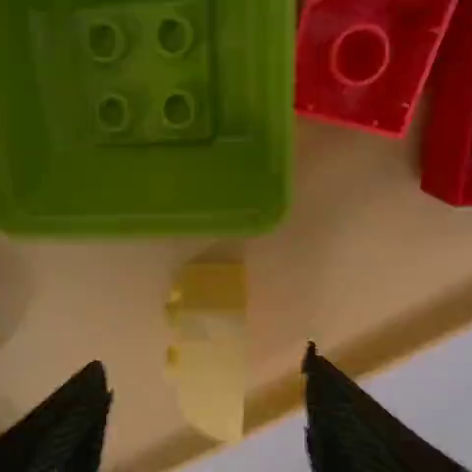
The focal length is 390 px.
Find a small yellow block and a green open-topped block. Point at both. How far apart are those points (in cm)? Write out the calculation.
Small yellow block: pixel (212, 344), depth ~ 10.9 cm
Green open-topped block: pixel (147, 188), depth ~ 8.7 cm
Gap in the image plane ~ 4.4 cm
Depth gap = 10.9 - 8.7 = 2.2 cm
Distance = sqrt(gap in the image plane**2 + depth gap**2) = sqrt(4.4**2 + 2.2**2) = 4.9 cm
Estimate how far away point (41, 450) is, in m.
0.058
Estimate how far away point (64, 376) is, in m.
0.156
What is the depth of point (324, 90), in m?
0.092
